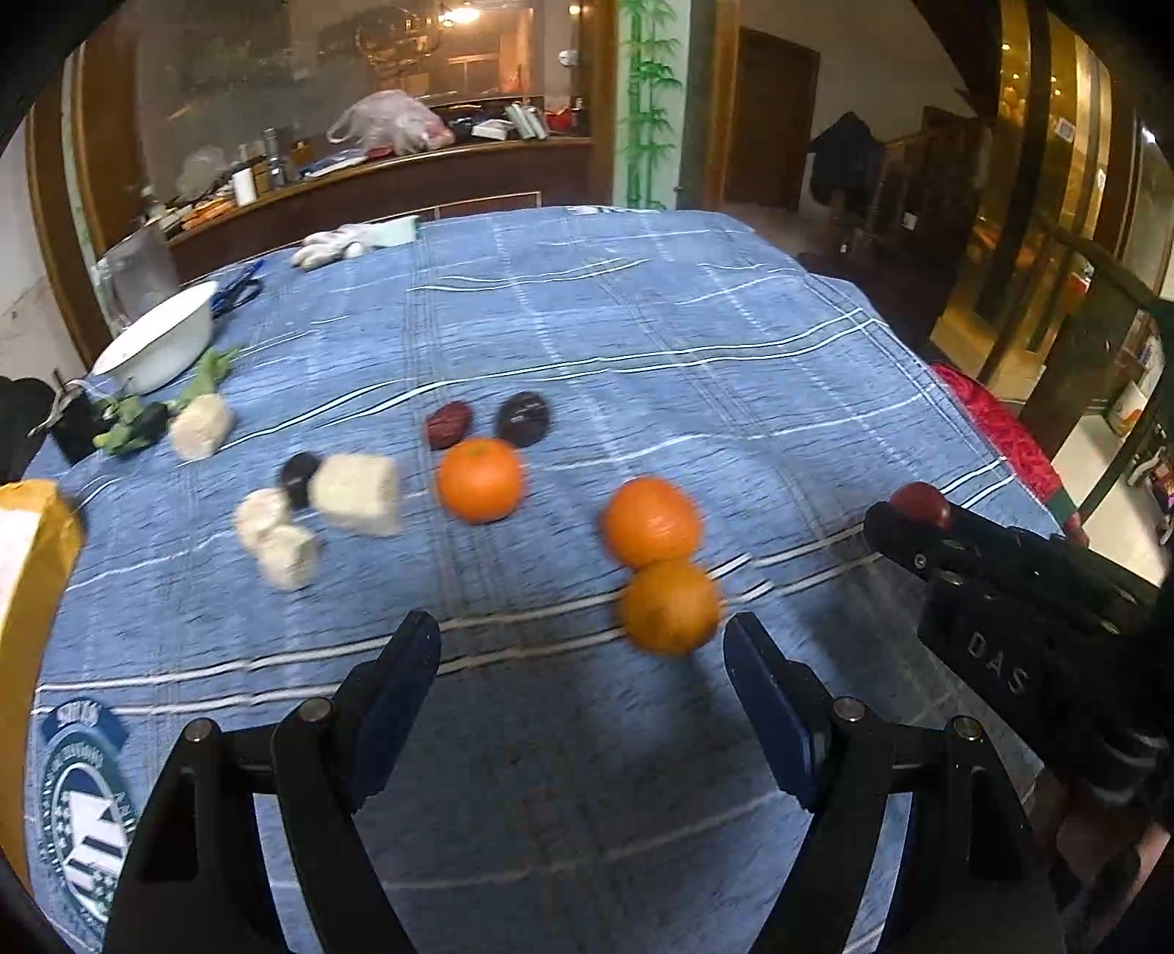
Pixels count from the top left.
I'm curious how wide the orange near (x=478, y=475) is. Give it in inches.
1.4
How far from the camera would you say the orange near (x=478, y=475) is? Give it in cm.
16.8
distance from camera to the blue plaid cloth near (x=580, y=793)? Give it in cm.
11.4
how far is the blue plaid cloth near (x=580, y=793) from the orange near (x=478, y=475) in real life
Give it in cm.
11.7
